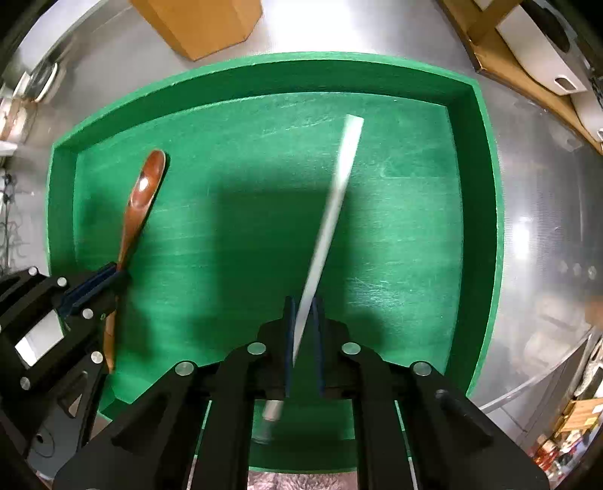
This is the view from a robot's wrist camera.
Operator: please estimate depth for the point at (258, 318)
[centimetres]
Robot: 13.8 cm.
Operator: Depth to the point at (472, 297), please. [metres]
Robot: 0.124 m.
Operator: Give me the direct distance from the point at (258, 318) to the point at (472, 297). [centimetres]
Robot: 14.4 cm.
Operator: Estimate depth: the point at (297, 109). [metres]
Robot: 0.124 m.
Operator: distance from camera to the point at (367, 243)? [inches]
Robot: 5.2 in.
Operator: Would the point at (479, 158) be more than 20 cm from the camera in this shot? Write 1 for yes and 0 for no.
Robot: 0
